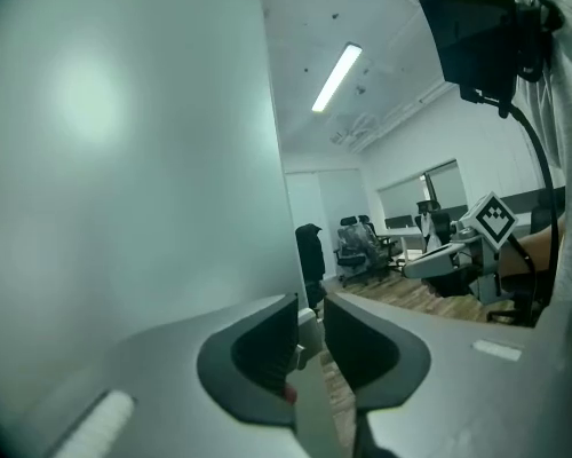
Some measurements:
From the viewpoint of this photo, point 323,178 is 3.37 m away.
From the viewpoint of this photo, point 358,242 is 2.82 m away.
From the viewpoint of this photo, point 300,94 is 2.28 m away.
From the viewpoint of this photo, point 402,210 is 2.90 m away.
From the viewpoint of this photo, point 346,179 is 3.44 m away.
